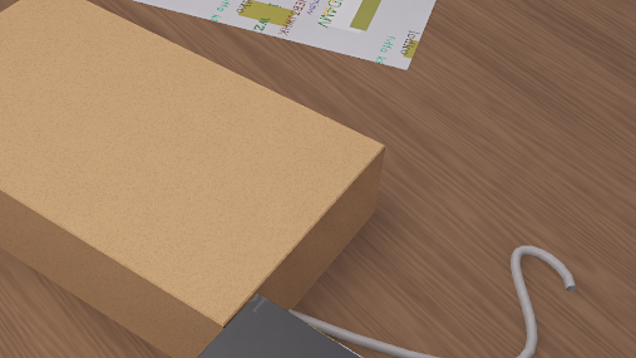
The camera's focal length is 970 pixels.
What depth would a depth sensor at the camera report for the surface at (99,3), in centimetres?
67.3 cm
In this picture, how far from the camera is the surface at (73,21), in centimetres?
57.0 cm
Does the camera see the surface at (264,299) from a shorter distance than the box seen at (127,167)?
yes
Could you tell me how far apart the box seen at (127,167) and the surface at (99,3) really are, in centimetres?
22.6 cm
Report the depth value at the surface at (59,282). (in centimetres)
49.9 cm
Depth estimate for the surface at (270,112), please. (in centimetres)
52.6 cm
